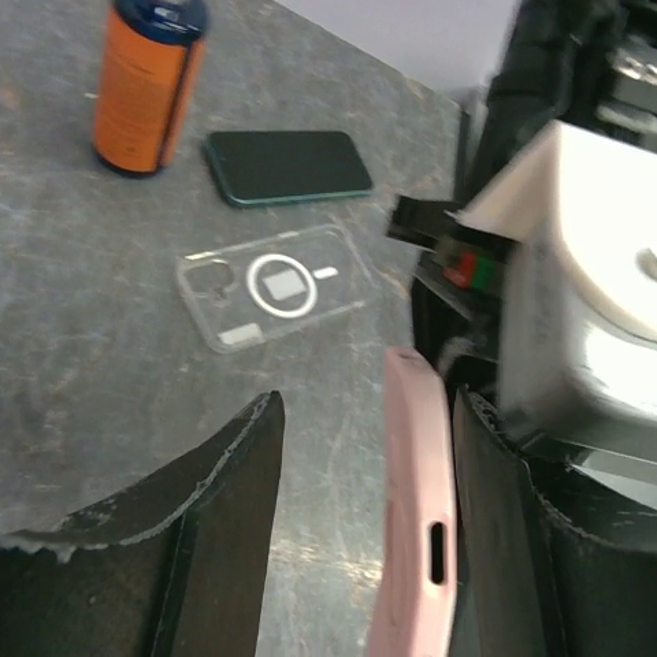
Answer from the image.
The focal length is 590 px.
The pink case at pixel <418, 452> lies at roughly 17.3 centimeters from the camera.
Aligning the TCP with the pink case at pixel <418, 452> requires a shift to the right.
